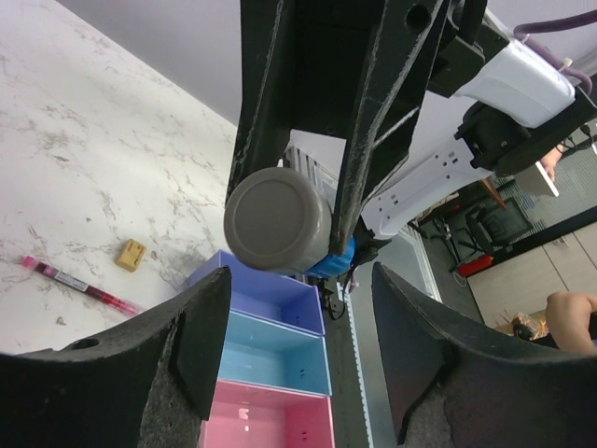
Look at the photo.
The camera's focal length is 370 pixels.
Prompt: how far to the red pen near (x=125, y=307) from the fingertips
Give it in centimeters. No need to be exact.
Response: 31 cm

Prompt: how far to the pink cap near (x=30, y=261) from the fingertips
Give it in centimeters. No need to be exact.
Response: 31 cm

